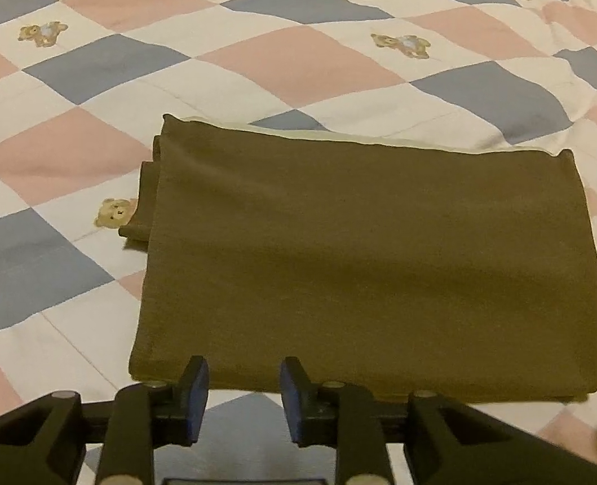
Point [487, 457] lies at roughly 2.6 inches from the camera.
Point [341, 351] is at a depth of 11.1 inches.
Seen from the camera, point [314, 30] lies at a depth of 18.2 inches.
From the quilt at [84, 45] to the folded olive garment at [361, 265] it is 17.7 inches.
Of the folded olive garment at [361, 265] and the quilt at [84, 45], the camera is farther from the quilt.
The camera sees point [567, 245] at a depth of 12.3 inches.
